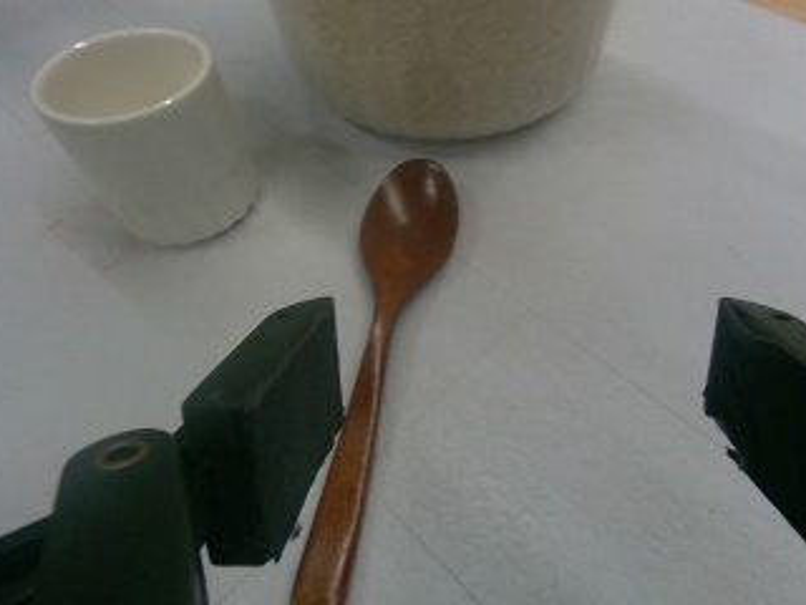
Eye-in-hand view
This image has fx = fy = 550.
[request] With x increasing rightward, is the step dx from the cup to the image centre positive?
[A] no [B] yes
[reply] B
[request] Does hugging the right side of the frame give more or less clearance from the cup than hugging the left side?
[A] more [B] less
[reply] A
